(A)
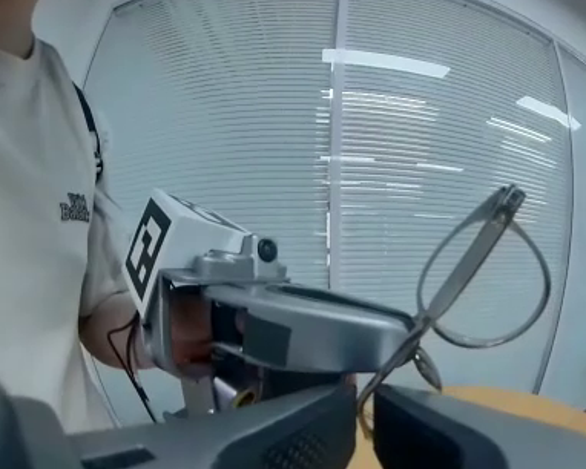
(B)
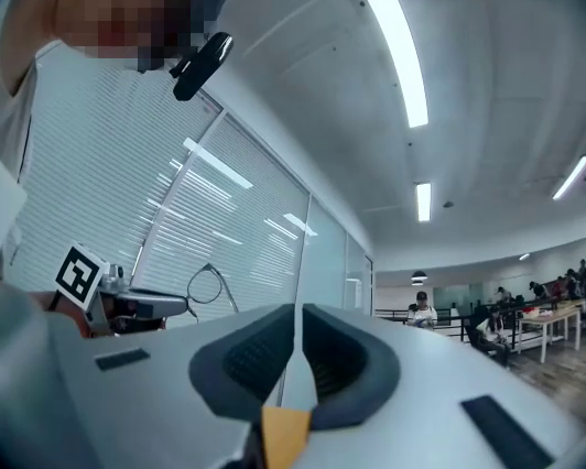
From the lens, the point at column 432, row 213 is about 334.3cm away.
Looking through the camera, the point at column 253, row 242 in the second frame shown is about 106.0cm away.
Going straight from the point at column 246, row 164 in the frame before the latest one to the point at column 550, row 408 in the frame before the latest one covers 125.5cm.
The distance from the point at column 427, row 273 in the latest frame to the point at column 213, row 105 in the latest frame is 619.6cm.
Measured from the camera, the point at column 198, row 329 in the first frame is 12.6cm away.
